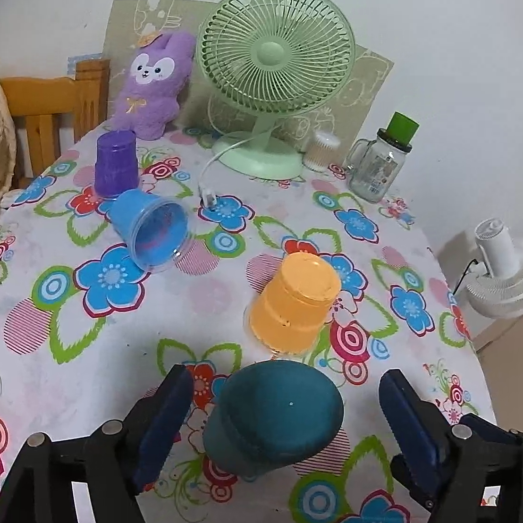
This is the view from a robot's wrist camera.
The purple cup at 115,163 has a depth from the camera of 0.29 m.
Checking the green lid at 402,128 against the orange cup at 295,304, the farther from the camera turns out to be the green lid.
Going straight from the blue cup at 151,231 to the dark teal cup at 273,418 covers 0.26 m.
